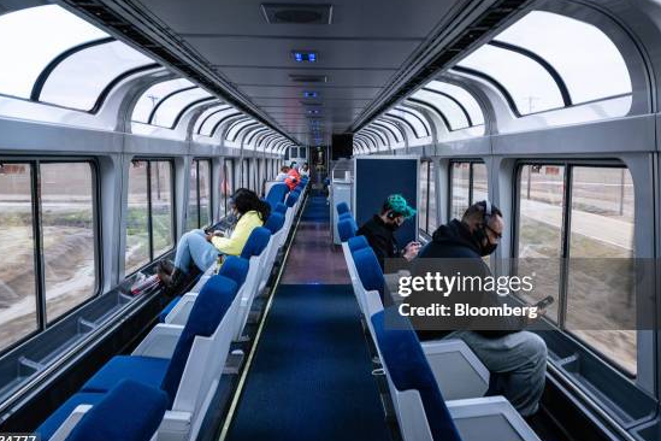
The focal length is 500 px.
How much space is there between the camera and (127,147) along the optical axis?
211 inches

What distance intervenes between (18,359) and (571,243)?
14.6 ft

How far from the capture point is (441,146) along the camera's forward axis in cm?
757

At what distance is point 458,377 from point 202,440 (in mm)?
1712

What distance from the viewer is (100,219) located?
5275mm

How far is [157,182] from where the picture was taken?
7.34 m

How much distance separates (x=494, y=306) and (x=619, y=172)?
1345 millimetres

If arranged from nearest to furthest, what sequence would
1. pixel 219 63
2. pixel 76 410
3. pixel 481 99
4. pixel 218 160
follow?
pixel 76 410 < pixel 219 63 < pixel 481 99 < pixel 218 160

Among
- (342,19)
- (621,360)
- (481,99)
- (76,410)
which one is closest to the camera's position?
(76,410)

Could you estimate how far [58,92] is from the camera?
4204 mm

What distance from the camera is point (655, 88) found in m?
2.74

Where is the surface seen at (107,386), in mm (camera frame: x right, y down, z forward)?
(-1346, 999, 2990)

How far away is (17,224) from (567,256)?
4508mm

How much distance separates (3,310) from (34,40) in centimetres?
204

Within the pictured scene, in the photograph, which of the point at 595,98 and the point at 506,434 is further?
the point at 595,98

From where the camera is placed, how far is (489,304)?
306 cm

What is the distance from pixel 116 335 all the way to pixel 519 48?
457cm

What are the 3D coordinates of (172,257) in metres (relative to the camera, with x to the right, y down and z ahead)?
(-2.47, 0.57, 7.74)

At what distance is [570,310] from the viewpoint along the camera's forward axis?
4.33 m

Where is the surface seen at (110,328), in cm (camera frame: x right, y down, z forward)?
(-216, 106, 484)

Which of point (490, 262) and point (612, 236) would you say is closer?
point (612, 236)

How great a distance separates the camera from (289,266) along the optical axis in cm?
882

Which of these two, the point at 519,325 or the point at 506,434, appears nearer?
the point at 506,434
